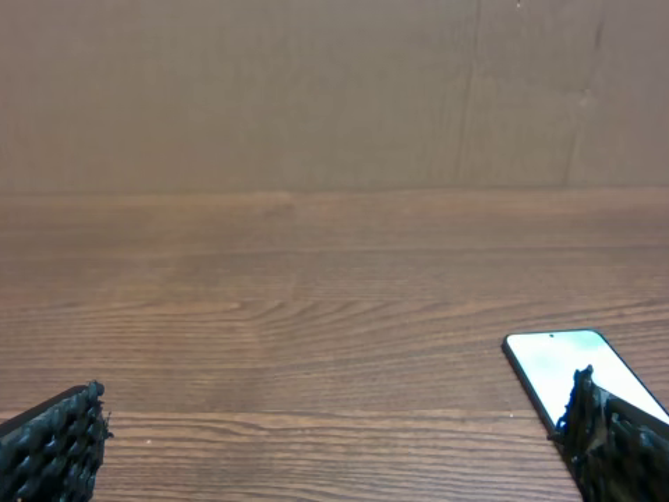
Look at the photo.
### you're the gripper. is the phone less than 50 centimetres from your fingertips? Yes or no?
Yes.

